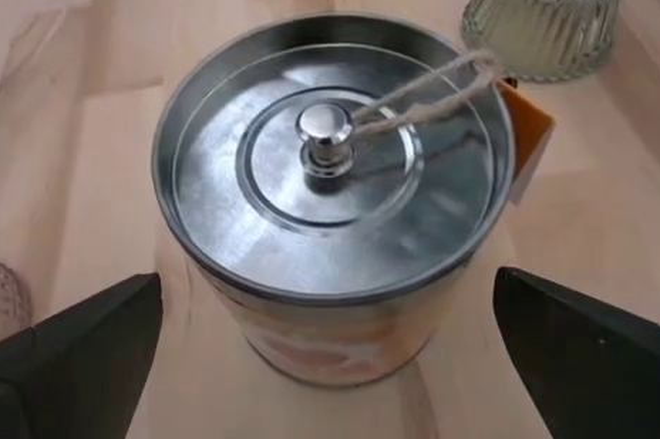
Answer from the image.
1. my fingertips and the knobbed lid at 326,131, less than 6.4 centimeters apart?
Yes
